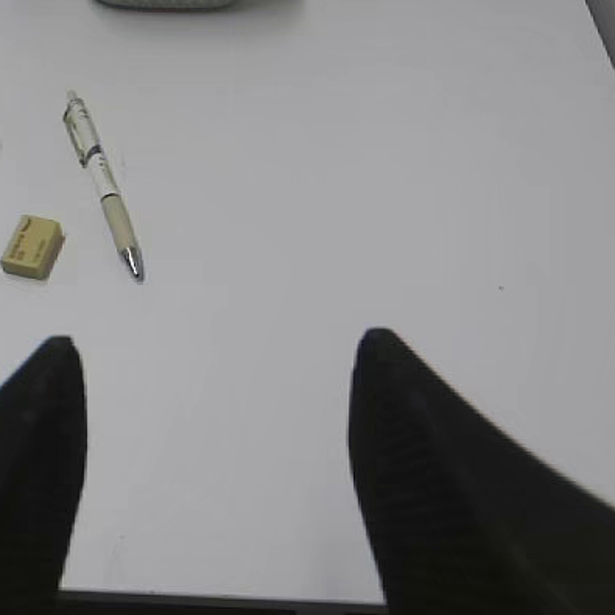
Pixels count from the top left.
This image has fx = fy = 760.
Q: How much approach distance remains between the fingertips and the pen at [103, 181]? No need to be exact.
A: 309 millimeters
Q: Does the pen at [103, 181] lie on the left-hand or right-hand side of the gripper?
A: Left
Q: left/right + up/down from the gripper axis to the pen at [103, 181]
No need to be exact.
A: 62 millimeters left; 80 millimeters down
